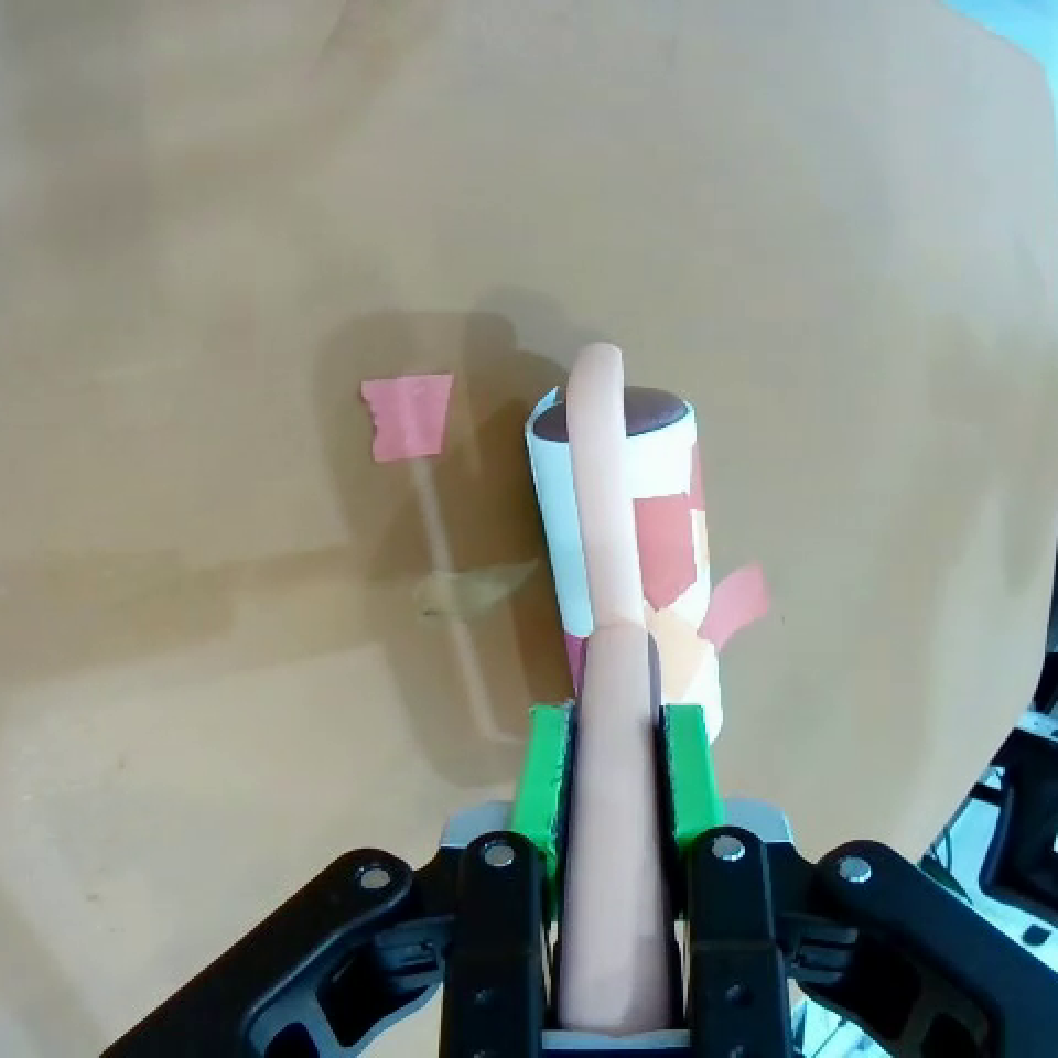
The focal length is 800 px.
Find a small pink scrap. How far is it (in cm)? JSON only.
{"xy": [406, 411], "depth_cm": 18.5}
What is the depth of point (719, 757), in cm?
30.9
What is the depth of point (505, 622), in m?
0.22
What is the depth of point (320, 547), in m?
0.18
